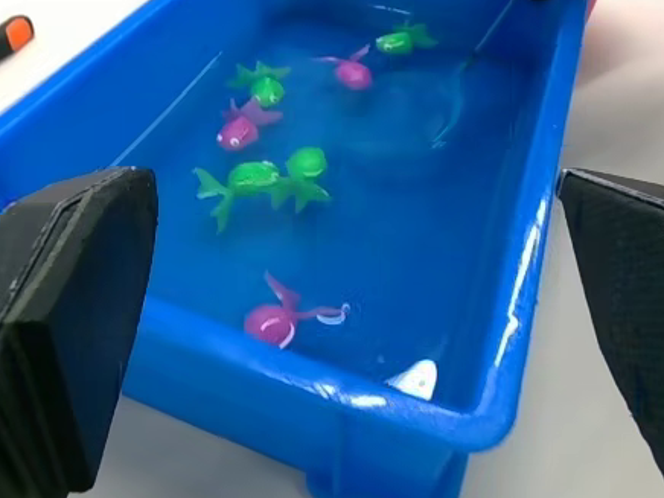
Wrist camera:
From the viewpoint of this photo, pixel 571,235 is 3.9 in away.
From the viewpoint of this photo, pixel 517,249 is 7.2 in away.
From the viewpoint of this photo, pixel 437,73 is 13.8 in away.
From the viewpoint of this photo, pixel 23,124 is 8.4 in away.
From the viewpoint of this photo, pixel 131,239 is 3.3 in away.
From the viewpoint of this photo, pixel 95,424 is 2.8 in away.
